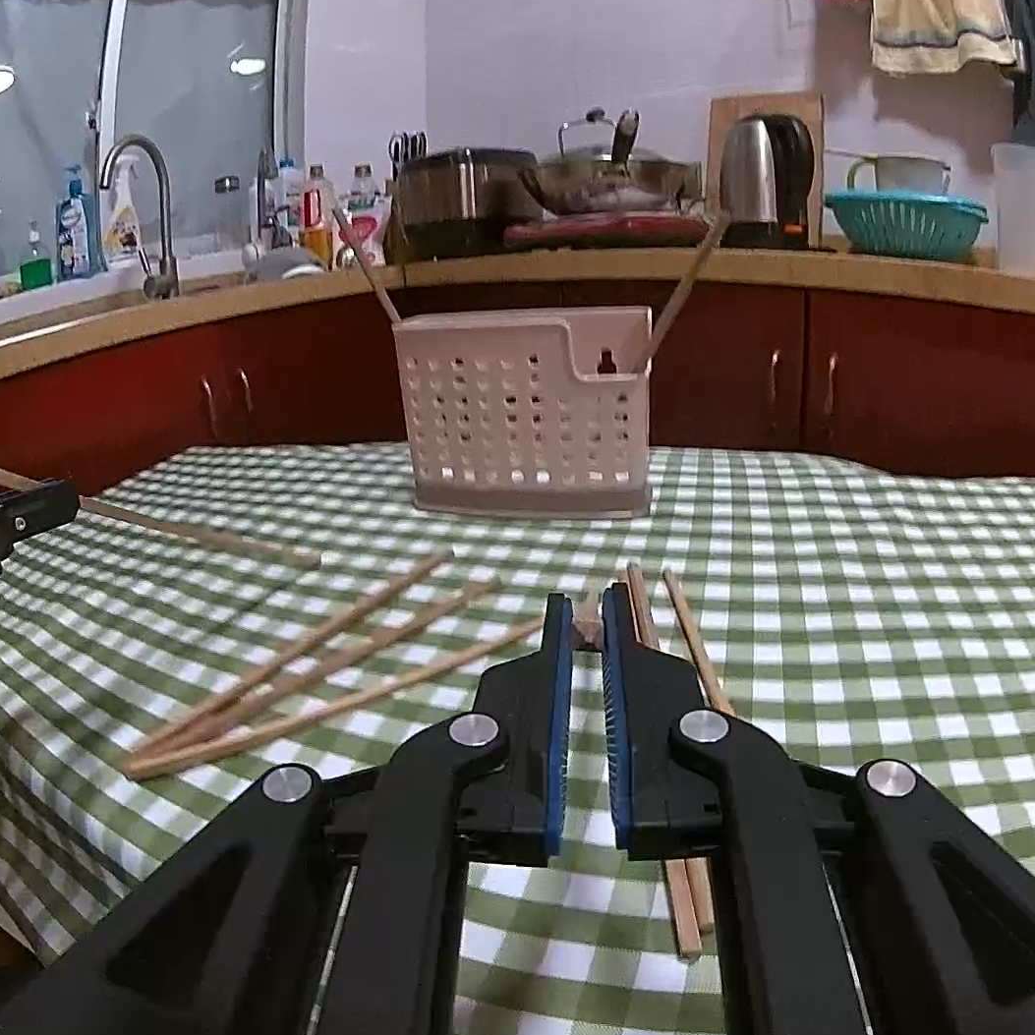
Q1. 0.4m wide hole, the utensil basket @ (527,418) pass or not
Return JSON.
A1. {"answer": true}

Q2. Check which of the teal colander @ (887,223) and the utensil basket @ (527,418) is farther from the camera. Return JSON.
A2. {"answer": "teal colander"}

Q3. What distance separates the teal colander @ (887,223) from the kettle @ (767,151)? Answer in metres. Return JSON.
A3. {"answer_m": 0.221}

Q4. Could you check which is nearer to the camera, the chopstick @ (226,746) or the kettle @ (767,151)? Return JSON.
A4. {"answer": "chopstick"}

